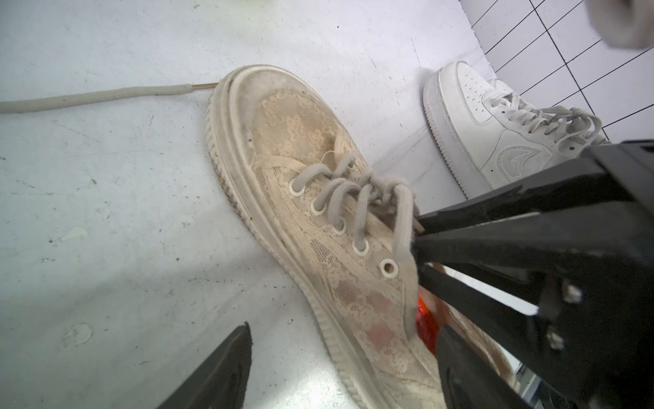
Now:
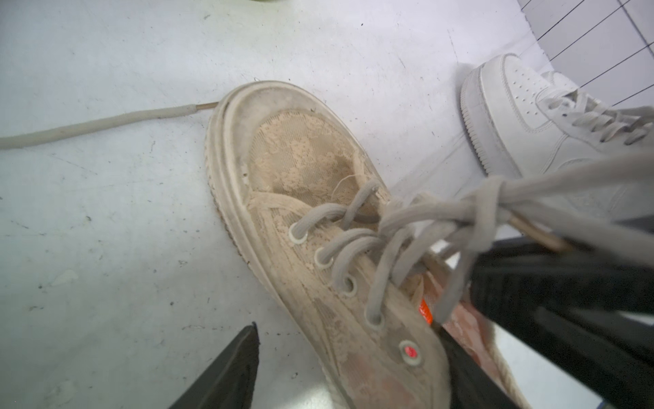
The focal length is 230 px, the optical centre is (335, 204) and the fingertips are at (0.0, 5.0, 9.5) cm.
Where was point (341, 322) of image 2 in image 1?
[333, 257]
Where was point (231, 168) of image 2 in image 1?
[237, 134]
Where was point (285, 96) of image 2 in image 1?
[280, 78]
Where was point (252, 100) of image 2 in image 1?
[253, 79]
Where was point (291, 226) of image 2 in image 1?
[291, 181]
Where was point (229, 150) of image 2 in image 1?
[235, 119]
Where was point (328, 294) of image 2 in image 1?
[323, 235]
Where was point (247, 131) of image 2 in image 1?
[250, 104]
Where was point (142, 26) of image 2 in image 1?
[134, 10]
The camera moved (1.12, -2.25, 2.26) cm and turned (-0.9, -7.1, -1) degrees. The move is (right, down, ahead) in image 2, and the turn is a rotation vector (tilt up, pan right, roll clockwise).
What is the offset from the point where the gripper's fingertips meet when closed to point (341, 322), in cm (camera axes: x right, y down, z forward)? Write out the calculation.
Same point in image 1: (333, 257)
Lens distortion: small
With the camera's turn undone = (333, 257) rotated by (0.9, 7.1, 1) degrees = (361, 254)
Disparity in y = 254 − 322 = -68 px
Pixels from centre = 254 − 204 = 50 px
Depth = (focal length × move down − pixels from centre × move ahead) ÷ disparity = (230 × (-2.25) − 50 × 2.26) ÷ (-68) = (-517.5 − 113) ÷ (-68) = -630.5 ÷ (-68) = 9.3 cm
Right of the camera ≈ 0.2 cm
Down from the camera ≈ 4.5 cm
From the fingertips = (right, down, depth) − fingertips = (0.2, 4.5, 9.3) − (0.0, 5.0, 9.5) = (0.2, -0.5, -0.2) cm
Between the fingers? yes
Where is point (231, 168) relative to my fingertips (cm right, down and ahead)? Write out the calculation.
Same point in image 1: (237, 134)
Lens distortion: small
With the camera's turn undone = (237, 134) rotated by (0.9, 7.1, 1) degrees = (270, 132)
Disparity in x = 270 − 231 = 39 px
Pixels from centre = 270 − 335 = -65 px
Depth = (focal length × move right − pixels from centre × move ahead) ÷ disparity = (230 × 1.12 − (-65) × 2.26) ÷ 39 = (257.6 − (-146.9)) ÷ 39 = 404.5 ÷ 39 = 10.4 cm
Right of the camera = (x − centre x) × depth ÷ focal length = (231 − 335) × 10.4 ÷ 230 = -4.7 cm
Down from the camera = (y − centre y) × depth ÷ focal length = (168 − 204) × 10.4 ÷ 230 = -1.6 cm
From the fingertips = (right, down, depth) − fingertips = (-4.7, -1.6, 10.4) − (0.0, 5.0, 9.5) = (-4.7, -6.6, 0.9) cm
Between the fingers? no
